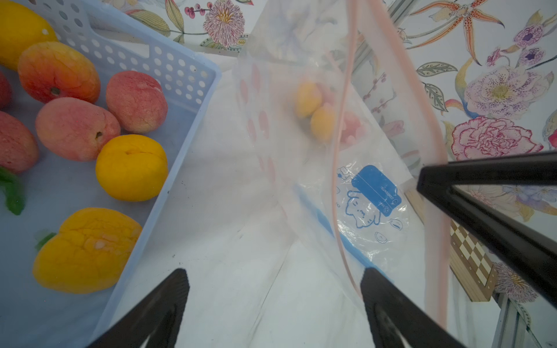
Which side of the photo is the peach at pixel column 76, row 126 on, left or right?
a: left
b: right
a
Which side of centre, right or left, is the only one the part of the blue basket at pixel column 45, row 317 is present in?
a: left
b: right
a
If this image were projected onto a see-through screen, is the blue basket at pixel column 45, row 317 on the right or left for viewers on the projector's side?
a: right
b: left
b
